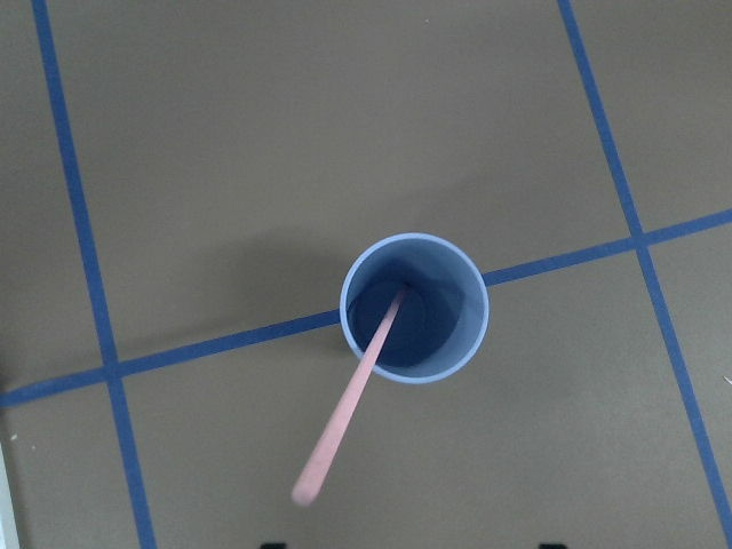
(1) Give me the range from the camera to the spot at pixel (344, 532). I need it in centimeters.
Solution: 35.8cm
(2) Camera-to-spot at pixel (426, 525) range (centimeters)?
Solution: 36.2cm
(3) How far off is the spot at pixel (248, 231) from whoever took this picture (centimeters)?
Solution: 37.9cm
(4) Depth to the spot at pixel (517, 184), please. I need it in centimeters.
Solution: 39.8cm
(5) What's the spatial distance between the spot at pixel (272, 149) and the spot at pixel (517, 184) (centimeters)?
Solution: 18.4cm
